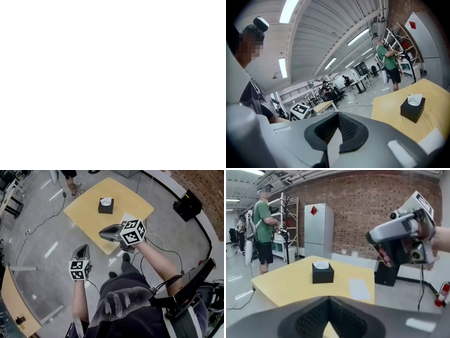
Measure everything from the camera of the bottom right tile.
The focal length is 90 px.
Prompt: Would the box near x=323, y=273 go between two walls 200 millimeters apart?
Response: yes

